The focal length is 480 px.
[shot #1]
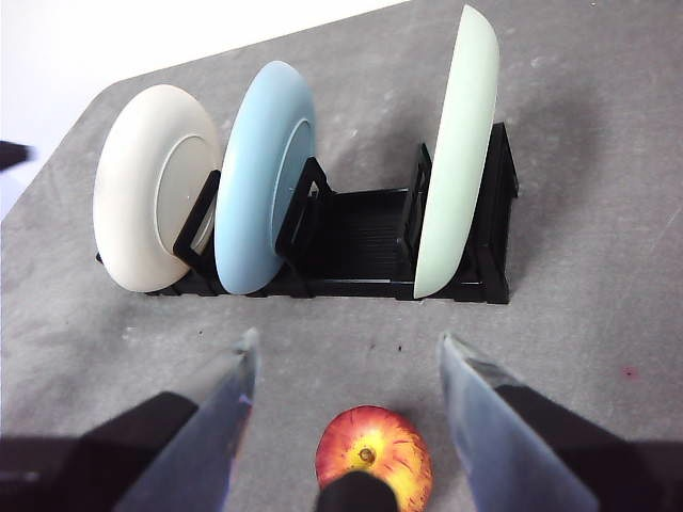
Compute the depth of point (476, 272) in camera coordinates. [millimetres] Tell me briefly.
360mm or so.

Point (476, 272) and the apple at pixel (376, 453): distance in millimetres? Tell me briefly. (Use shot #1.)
I get 149mm.

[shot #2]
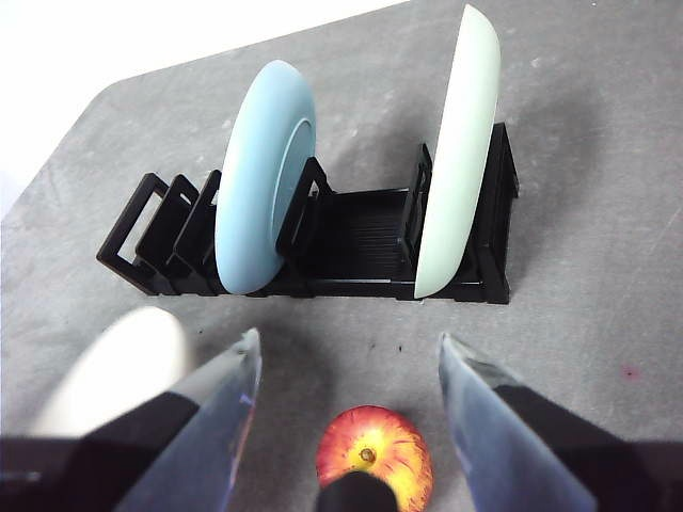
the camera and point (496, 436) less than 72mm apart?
No

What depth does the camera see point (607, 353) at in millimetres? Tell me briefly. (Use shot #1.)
The camera is 325mm from point (607, 353).

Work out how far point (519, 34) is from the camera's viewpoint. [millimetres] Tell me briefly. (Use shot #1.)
Depth: 552mm.

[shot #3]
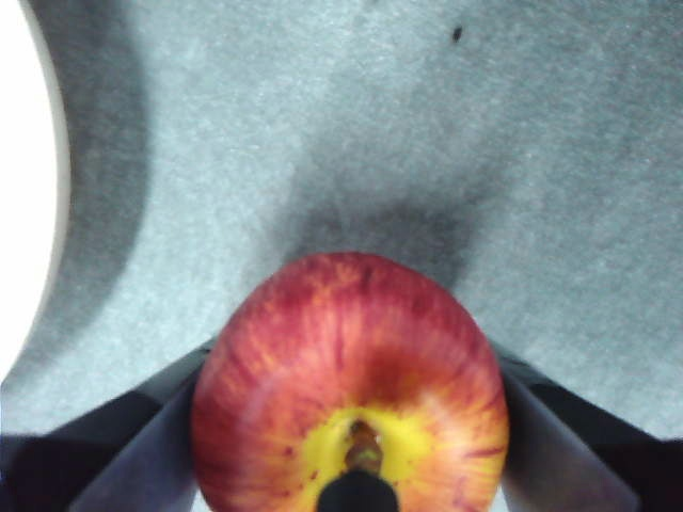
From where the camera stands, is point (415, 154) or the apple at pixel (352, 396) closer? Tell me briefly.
The apple at pixel (352, 396) sits closer.

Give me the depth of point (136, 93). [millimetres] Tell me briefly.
The camera is 145mm from point (136, 93).

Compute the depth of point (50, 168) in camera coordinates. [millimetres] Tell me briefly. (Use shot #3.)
About 123mm from the camera.

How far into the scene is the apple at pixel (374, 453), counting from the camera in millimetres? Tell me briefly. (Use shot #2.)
Approximately 294mm.

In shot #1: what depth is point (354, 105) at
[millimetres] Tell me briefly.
It's about 609mm away.

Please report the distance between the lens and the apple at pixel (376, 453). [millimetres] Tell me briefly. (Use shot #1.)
Roughly 294mm from the viewpoint.

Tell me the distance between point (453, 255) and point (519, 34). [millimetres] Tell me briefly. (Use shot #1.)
Around 386mm, point to point.

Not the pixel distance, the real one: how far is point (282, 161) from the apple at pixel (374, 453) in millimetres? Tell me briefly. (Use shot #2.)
Around 211mm.

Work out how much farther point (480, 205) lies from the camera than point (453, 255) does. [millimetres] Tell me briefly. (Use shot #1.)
The gap is 47mm.

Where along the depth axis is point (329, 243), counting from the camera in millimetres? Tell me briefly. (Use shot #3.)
149mm, roughly.

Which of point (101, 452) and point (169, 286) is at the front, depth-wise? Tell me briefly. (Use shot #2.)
It looks like point (101, 452) is nearer.

